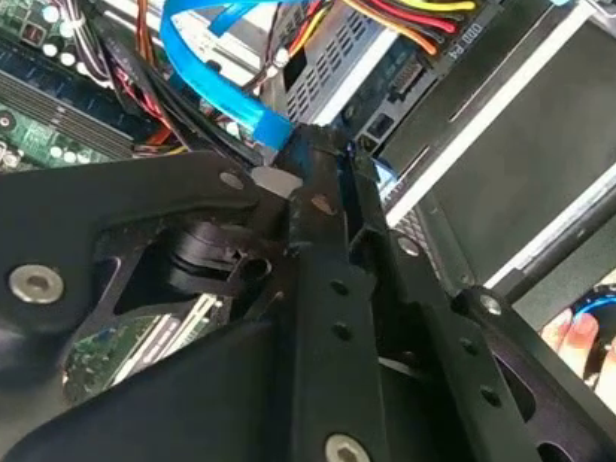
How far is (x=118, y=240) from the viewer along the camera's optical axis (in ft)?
0.288

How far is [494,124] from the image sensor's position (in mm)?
278

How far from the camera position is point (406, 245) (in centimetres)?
12.7

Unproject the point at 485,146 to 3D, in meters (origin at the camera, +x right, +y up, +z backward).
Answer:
(0.083, 0.039, -0.277)

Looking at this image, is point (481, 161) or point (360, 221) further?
point (481, 161)

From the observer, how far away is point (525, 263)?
201 mm

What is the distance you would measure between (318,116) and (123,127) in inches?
5.62

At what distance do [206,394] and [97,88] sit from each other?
0.864 ft

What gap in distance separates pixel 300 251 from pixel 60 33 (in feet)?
0.794

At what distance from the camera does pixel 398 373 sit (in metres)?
0.093

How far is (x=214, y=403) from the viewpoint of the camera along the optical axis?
0.233 ft

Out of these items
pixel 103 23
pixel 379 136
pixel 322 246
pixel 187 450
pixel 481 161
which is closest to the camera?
pixel 187 450

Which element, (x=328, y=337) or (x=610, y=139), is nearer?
(x=328, y=337)

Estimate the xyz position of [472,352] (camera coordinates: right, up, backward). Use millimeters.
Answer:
(26, -19, -95)

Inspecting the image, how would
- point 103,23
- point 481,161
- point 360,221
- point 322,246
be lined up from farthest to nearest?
point 481,161 > point 103,23 > point 360,221 > point 322,246

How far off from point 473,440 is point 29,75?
27.6cm

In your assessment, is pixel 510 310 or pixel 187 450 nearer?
pixel 187 450

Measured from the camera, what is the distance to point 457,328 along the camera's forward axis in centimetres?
9.8

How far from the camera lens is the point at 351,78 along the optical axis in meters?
0.179

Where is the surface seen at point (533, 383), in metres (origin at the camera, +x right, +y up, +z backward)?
(0.039, -0.027, -0.106)

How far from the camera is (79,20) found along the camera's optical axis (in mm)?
221

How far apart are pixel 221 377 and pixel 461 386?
0.034 metres

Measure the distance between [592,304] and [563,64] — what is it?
23.6cm
